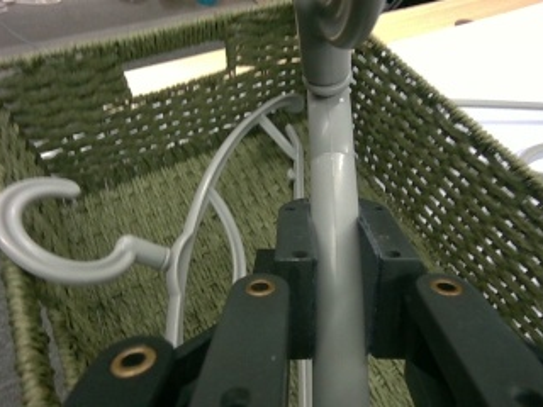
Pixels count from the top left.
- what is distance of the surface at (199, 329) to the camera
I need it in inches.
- roughly 10 inches
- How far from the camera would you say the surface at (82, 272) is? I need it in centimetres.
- roughly 16 centimetres
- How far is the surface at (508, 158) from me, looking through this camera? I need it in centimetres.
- roughly 20 centimetres
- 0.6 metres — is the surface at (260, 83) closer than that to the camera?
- yes
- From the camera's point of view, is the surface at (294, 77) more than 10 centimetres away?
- yes
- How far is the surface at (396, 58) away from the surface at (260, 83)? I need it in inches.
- roughly 5 inches
